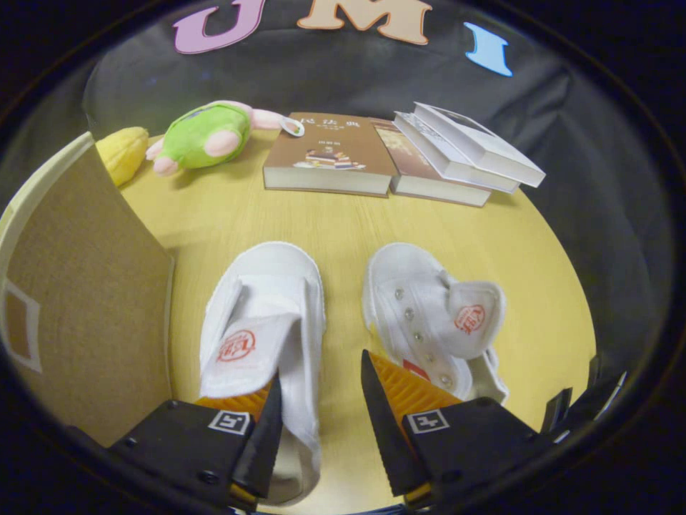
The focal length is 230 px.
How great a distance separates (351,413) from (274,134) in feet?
1.58

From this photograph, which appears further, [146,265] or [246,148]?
[246,148]

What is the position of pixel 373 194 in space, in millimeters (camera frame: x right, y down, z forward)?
(40, -95, 295)

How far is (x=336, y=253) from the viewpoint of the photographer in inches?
9.50

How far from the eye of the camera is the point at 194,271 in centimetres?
20.5

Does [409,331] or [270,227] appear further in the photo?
[270,227]

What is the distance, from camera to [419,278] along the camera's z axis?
16.9 cm

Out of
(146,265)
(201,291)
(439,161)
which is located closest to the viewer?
(146,265)

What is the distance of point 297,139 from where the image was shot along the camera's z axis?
0.31 metres

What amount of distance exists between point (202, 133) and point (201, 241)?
164 mm

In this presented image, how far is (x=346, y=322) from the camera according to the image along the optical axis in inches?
7.91

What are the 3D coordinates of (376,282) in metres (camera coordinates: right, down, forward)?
(0.026, 0.022, 0.178)

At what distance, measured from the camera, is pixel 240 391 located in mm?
82

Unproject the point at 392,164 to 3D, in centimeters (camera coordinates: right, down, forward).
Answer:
(6.9, -14.8, 29.6)

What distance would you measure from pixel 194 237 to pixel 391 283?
21.8 centimetres

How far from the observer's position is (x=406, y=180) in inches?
11.36

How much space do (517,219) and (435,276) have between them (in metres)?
0.31

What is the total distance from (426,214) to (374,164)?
3.97 inches

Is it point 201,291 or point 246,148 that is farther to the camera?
point 246,148

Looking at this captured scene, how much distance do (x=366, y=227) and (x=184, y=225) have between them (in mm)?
221

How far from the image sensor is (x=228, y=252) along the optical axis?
22.5 centimetres

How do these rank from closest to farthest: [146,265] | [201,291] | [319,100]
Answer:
[146,265], [201,291], [319,100]

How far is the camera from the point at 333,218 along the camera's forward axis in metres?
0.27
